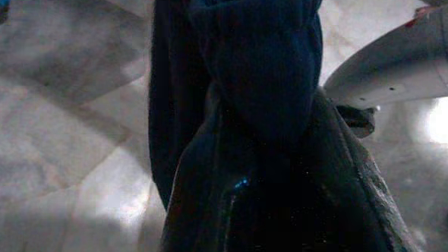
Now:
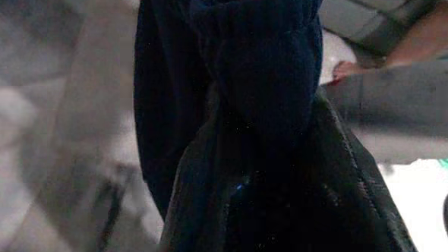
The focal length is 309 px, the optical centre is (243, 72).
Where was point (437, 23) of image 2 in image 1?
out of view
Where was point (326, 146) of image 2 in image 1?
on the gripper
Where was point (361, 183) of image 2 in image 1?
on the gripper
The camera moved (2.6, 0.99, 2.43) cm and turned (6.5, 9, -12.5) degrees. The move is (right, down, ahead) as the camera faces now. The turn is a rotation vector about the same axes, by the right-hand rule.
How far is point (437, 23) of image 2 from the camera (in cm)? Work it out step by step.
Match in image 1: out of view, so can't triangulate
Estimated depth ≈ 104.9 cm
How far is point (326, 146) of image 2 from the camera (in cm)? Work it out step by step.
Match in image 1: it moves with the camera, so can't triangulate
Estimated depth ≈ 5.9 cm
